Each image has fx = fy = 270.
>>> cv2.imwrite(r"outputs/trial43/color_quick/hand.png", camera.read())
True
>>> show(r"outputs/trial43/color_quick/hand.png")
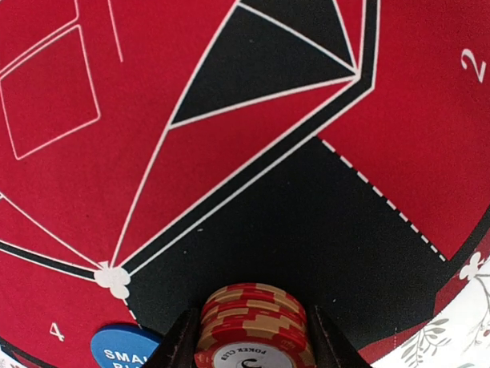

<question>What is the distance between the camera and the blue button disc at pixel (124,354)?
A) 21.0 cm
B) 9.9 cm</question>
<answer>B) 9.9 cm</answer>
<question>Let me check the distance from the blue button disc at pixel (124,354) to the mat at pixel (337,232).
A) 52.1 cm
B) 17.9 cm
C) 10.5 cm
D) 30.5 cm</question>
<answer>C) 10.5 cm</answer>
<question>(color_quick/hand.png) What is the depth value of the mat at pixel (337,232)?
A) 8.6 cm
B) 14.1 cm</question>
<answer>A) 8.6 cm</answer>
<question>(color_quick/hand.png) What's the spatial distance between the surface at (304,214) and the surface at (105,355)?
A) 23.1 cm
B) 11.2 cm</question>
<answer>B) 11.2 cm</answer>
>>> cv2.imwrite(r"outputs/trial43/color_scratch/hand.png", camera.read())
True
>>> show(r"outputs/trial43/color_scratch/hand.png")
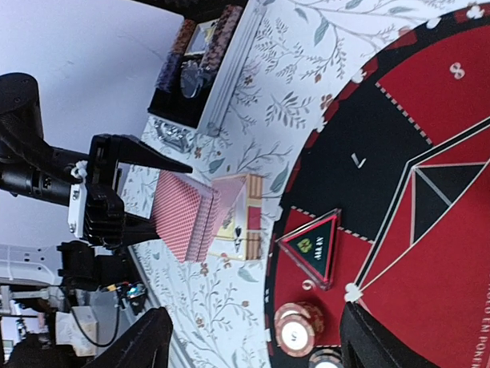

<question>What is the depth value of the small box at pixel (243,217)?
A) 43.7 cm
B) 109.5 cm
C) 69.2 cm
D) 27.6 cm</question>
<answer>D) 27.6 cm</answer>
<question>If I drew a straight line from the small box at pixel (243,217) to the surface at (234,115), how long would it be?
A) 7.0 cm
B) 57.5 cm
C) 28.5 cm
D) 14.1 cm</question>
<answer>D) 14.1 cm</answer>
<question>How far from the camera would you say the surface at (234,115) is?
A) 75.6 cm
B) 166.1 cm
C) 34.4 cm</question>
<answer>C) 34.4 cm</answer>
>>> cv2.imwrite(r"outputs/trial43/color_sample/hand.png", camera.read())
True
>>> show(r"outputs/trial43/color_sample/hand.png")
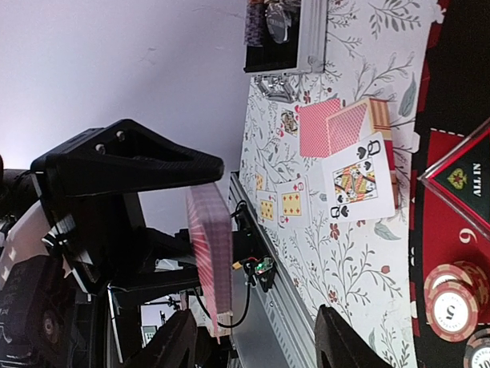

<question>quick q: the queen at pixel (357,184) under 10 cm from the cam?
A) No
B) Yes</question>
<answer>A) No</answer>
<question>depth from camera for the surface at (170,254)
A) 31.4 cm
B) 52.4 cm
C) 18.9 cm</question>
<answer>C) 18.9 cm</answer>
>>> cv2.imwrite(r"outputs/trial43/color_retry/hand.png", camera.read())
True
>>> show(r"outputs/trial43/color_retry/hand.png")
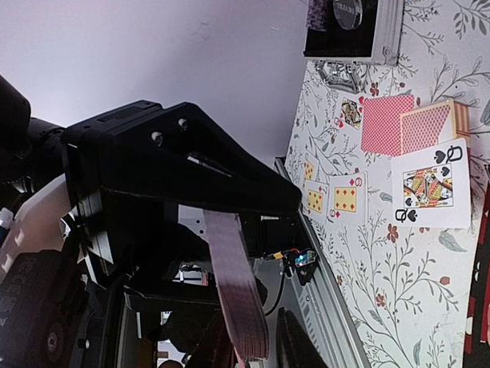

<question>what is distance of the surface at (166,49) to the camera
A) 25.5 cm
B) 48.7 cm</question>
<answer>B) 48.7 cm</answer>
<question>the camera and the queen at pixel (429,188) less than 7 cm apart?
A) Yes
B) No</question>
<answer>B) No</answer>
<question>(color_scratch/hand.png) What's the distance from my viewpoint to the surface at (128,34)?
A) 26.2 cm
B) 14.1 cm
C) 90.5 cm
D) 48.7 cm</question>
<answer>D) 48.7 cm</answer>
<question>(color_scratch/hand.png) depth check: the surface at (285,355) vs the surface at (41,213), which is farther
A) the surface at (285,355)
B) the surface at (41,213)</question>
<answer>B) the surface at (41,213)</answer>
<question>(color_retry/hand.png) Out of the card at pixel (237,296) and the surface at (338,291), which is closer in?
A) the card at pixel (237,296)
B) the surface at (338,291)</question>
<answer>A) the card at pixel (237,296)</answer>
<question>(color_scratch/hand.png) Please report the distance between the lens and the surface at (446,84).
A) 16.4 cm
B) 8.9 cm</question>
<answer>A) 16.4 cm</answer>
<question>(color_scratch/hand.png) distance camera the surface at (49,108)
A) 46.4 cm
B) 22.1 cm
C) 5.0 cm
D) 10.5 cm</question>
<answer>A) 46.4 cm</answer>
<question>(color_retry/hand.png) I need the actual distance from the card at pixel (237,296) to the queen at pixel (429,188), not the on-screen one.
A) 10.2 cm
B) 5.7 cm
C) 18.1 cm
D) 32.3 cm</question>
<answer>C) 18.1 cm</answer>
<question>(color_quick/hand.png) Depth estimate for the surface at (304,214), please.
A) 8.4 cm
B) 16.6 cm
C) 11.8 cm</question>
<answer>A) 8.4 cm</answer>
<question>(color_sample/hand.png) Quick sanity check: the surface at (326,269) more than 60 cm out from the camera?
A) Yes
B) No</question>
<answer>B) No</answer>
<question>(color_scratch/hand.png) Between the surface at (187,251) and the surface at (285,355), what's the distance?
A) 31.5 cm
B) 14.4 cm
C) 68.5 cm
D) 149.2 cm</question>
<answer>B) 14.4 cm</answer>
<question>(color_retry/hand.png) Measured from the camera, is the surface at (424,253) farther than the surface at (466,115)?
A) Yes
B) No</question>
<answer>A) Yes</answer>
